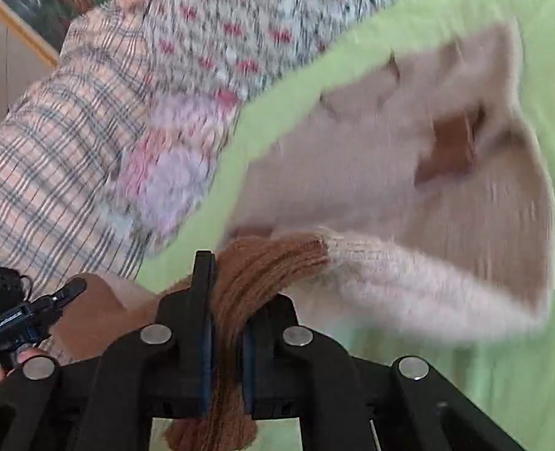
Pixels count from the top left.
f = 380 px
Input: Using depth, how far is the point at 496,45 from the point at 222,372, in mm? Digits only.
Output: 398
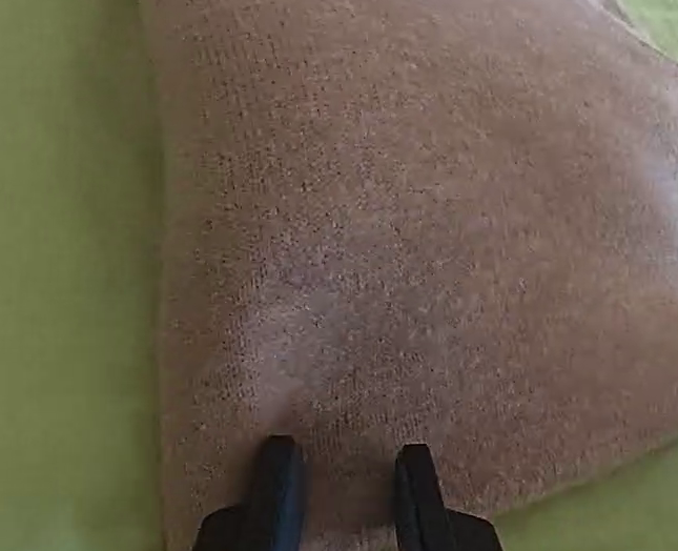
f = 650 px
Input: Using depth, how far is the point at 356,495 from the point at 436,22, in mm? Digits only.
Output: 119
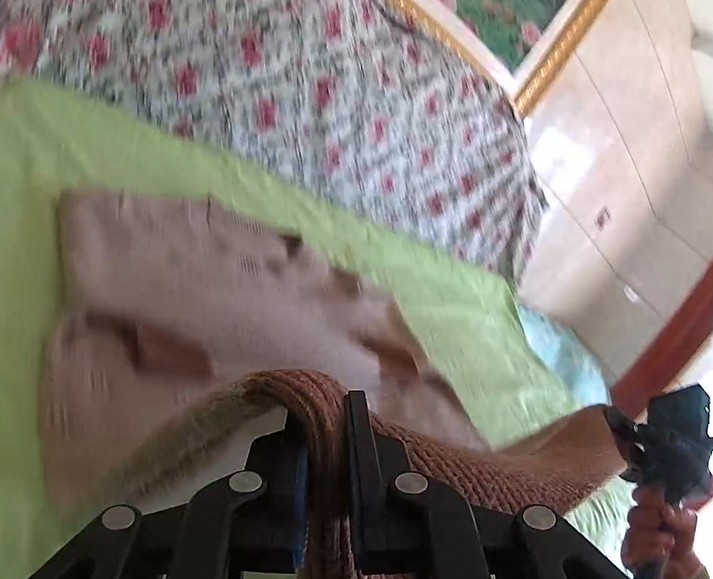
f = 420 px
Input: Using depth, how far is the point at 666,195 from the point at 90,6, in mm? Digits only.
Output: 2403
